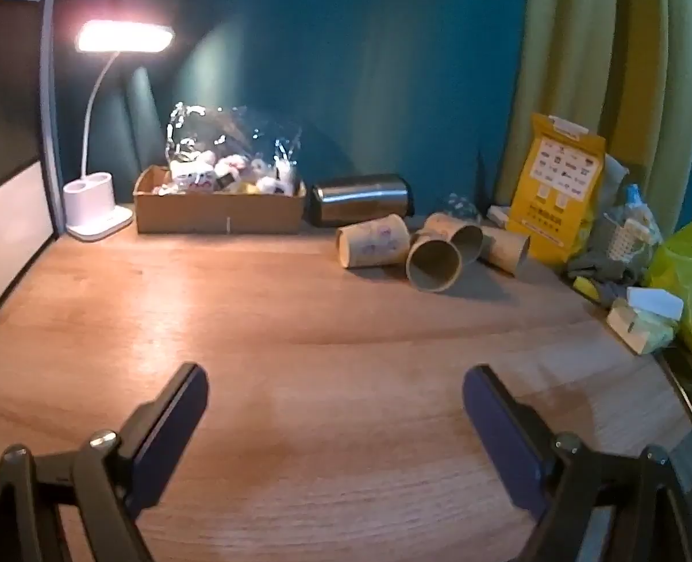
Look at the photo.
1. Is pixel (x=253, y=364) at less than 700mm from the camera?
yes
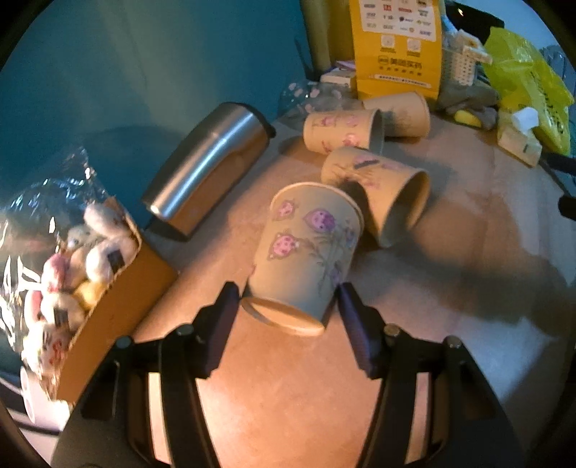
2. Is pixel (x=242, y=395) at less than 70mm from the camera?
no
